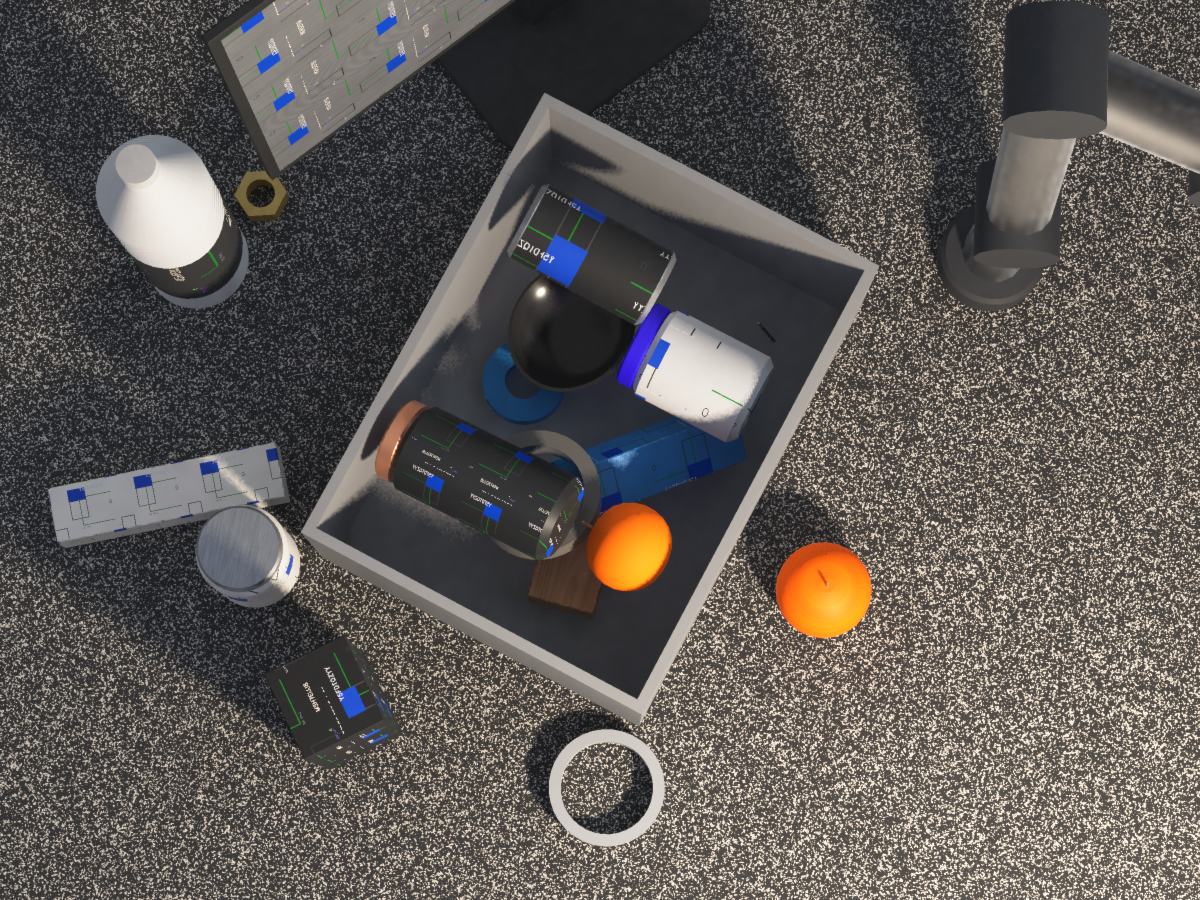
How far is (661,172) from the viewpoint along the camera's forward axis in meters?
2.182

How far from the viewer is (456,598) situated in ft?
7.462

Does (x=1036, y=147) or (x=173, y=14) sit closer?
(x=1036, y=147)

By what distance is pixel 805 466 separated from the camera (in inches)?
90.34

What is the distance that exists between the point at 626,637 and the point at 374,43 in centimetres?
54.4

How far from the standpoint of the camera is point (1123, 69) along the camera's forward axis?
179.0 cm

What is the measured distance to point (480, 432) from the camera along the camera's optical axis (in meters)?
2.125

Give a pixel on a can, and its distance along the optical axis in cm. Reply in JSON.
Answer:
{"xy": [592, 254], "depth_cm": 213.8}

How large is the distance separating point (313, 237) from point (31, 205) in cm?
24.3

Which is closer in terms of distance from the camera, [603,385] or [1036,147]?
[1036,147]

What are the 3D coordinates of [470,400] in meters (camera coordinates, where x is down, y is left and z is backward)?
(-0.042, 0.109, -2.300)

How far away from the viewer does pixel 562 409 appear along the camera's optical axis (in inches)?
90.52

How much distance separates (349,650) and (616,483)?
0.913 ft

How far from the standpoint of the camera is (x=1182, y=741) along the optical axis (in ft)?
7.411

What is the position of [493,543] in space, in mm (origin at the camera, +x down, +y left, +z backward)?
(78, 89, -2282)

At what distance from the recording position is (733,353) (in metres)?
2.172

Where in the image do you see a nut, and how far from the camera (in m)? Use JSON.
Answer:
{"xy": [265, 211], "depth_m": 2.308}

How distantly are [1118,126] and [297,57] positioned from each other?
23.26 inches
